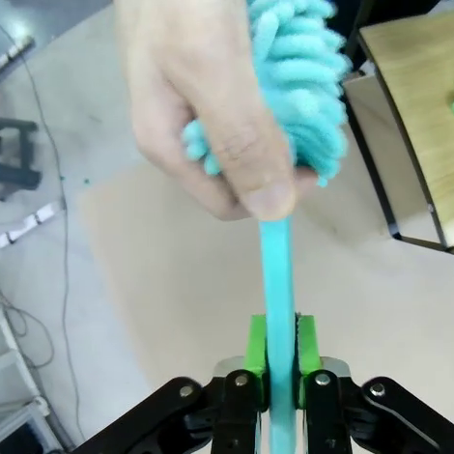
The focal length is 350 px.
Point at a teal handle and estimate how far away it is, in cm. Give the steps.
Position in the image: (276, 237)
Endpoints: (266, 339), (295, 337)
Size in pixels = √((295 - 266)² + (339 - 337)²) = 29 px
True size ≈ 1.0 cm
Depth = focal length × true size / size in pixels = 350 × 1.0 / 29 = 12.1 cm
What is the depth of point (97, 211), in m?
0.439
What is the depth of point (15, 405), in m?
1.421
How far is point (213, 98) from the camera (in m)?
0.098
